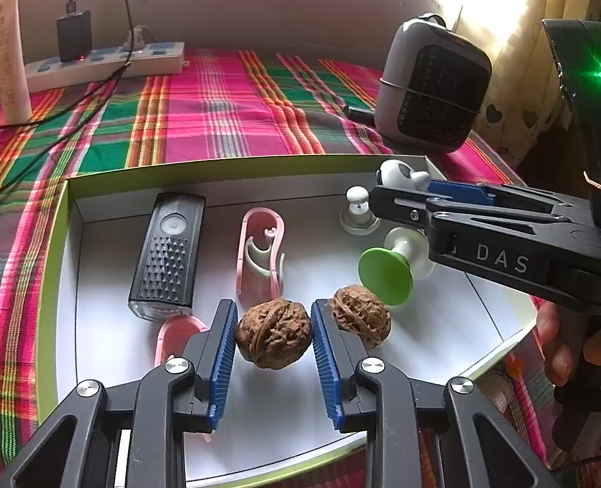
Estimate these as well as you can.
the depth at the small white knob @ 358,206?
[1] 25.3 cm [2] 11.9 cm [3] 17.4 cm
[3] 17.4 cm
Which one is closer to the lens, the brown walnut @ 272,333 or the power strip @ 103,67, in this image?
[1] the brown walnut [2] the power strip
[1] the brown walnut
Is the black bike light @ 169,254 more than 9 cm from where the picture was taken?
[1] No [2] Yes
[2] Yes
Which lies at a shorter distance from the camera: the point at 142,196 or the point at 335,175?
[1] the point at 142,196 [2] the point at 335,175
[1] the point at 142,196
How far does the camera sit from the point at 172,39?
[1] 172.9 cm [2] 37.7 cm [3] 80.8 cm
[2] 37.7 cm
hey which is further back, the green-capped suction knob @ 388,274 or the point at 309,463
[1] the point at 309,463 [2] the green-capped suction knob @ 388,274
[2] the green-capped suction knob @ 388,274
What's the distance from my viewpoint to the pink clip @ 262,252?
[1] 22.6 cm [2] 14.4 cm [3] 9.2 cm [4] 5.8 cm
[2] 14.4 cm
